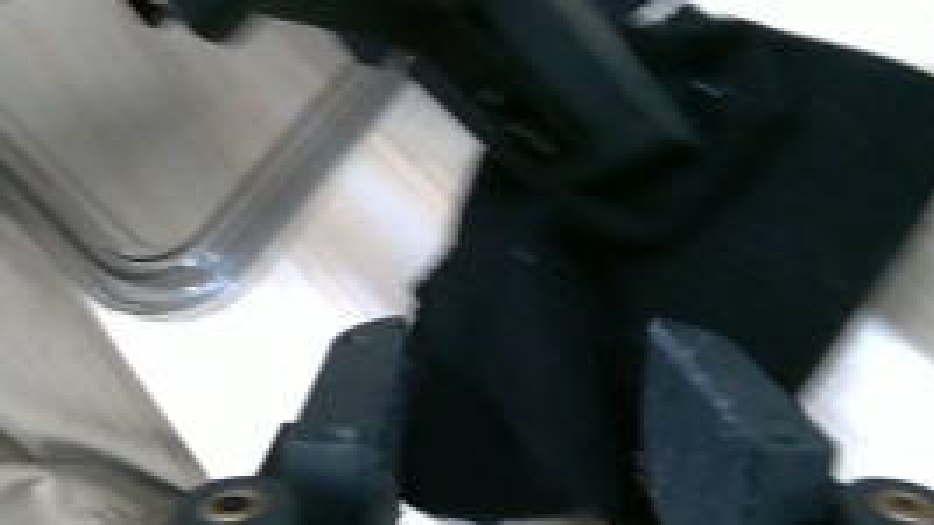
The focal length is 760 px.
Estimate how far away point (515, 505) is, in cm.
13.7
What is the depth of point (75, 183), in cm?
18.9
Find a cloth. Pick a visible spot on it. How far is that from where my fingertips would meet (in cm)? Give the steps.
Where the fingertips would meet: pixel (520, 379), depth ≈ 11.2 cm
Cloth: pixel (736, 239), depth ≈ 12.8 cm
Ahead = object depth − fingertip depth = 12.8 − 11.2 = 1.6 cm
Right of the fingertips ≈ 3.8 cm
Down from the fingertips ≈ -2.3 cm
Distance = √(ahead² + right² + down²) = √(1.6² + 3.8² + (-2.3)²) = 4.7 cm
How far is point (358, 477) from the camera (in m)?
0.07
